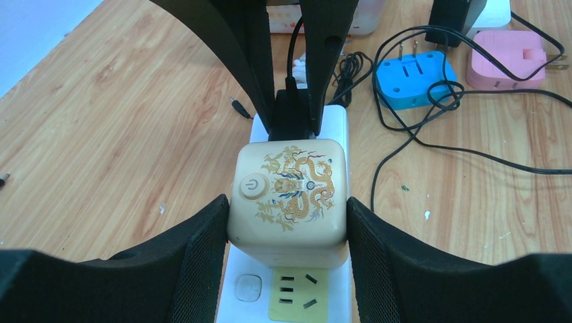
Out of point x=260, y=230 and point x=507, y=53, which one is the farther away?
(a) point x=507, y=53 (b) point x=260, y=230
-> a
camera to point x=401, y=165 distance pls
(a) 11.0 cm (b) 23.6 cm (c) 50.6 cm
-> b
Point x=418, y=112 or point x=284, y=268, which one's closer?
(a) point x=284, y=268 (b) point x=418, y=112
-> a
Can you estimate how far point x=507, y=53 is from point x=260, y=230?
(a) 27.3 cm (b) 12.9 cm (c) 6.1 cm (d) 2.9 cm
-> a
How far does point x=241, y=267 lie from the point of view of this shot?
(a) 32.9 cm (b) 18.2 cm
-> b
